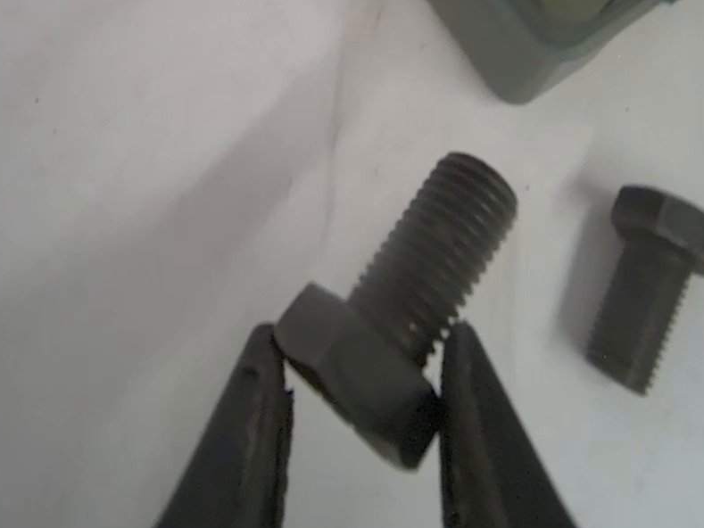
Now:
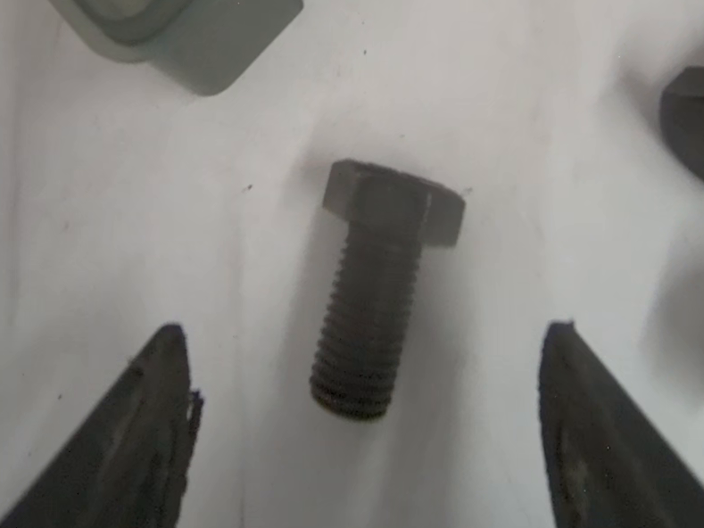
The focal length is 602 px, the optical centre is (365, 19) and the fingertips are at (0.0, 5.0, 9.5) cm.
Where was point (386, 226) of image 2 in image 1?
[688, 244]
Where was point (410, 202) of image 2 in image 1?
out of view
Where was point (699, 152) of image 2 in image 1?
out of view
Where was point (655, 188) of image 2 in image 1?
out of view
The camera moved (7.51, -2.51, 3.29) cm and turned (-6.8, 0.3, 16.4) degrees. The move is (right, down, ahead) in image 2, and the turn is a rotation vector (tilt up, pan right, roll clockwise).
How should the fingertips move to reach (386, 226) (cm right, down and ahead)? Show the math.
Match in image 1: (688, 244)
Lens distortion: small
Without the rotation = (688, 244) rotated by (6.8, -0.3, -16.4) degrees = (714, 71)
Parallax in x = 714 - 386 = 328 px
Pixels from centre = 714 - 365 = 349 px
Depth = (focal length * move right - pixels from centre * move ahead) / parallax = (602 * 7.51 - 349 * 3.29) / 328 = (4521.02 - 1148.21) / 328 = 3372.81 / 328 = 10.3 cm
Right of the camera ≈ 0.4 cm
Down from the camera ≈ 3.3 cm
Offset = (right, down, depth) - fingertips = (0.4, 3.3, 10.3) - (0.0, 5.0, 9.5) = (0.4, -1.7, 0.8) cm
If I closed now, would that point be between the fingertips? maybe
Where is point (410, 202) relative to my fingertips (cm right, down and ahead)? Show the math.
Match in image 1: out of view, so can't triangulate
Depth ≈ 10.5 cm
Right of the camera ≈ 0.8 cm
Down from the camera ≈ 3.0 cm
Offset = (right, down, depth) - fingertips = (0.8, 3.0, 10.5) - (0.0, 5.0, 9.5) = (0.8, -2.0, 1.0) cm
If I closed now, would that point be between the fingertips? no
